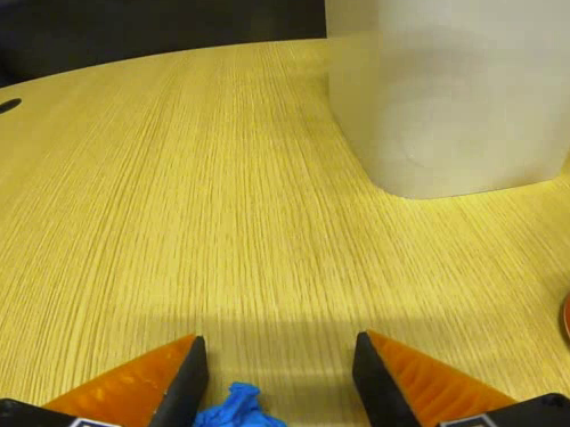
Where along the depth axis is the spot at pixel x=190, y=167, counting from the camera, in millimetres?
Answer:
Maybe 263 millimetres.
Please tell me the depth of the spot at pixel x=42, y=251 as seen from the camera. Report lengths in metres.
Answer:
0.199 metres or so.
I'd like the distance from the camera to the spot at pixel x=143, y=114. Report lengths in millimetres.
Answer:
Somewhere near 344 millimetres.
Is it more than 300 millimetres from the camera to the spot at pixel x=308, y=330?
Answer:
Nope
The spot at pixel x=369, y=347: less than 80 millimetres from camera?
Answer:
Nope
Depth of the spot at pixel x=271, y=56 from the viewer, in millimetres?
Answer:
Roughly 472 millimetres.
